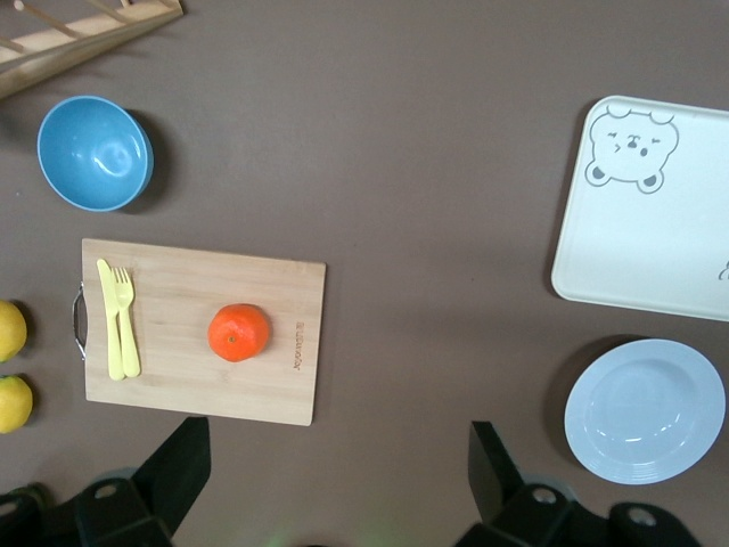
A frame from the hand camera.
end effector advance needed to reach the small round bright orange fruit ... 384 millimetres
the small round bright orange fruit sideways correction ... 150 millimetres to the left
